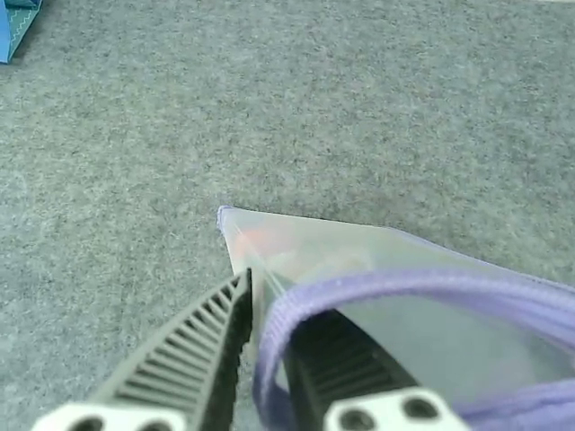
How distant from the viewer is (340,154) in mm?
339

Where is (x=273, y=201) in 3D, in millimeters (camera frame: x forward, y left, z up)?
(316, 10, 11)

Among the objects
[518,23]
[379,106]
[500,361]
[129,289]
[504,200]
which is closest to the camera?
[500,361]

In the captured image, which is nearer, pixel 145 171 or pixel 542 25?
pixel 145 171

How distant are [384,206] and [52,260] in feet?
0.81

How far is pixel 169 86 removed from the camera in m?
0.35

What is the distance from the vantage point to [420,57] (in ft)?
1.28

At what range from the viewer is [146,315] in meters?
0.27

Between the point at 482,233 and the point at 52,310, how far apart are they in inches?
12.47

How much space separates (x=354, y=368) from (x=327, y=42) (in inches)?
14.20

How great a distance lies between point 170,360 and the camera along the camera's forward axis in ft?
0.29

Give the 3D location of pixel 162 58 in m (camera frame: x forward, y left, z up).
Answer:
(0.364, 0.110, 0.140)

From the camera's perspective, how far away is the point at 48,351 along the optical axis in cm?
26.1

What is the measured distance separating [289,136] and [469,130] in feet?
0.52

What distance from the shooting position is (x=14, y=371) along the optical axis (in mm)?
255

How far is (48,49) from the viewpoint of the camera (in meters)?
0.36

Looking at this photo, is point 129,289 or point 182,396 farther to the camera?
point 129,289

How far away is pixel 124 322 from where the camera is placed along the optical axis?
0.891 ft

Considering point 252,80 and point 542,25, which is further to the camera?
point 542,25

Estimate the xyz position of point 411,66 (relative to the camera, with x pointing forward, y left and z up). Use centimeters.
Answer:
(38.4, -11.8, 14.0)

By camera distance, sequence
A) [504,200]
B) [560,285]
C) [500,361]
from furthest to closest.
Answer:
[504,200]
[560,285]
[500,361]

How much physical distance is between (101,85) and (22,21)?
9.9cm

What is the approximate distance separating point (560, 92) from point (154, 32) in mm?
386
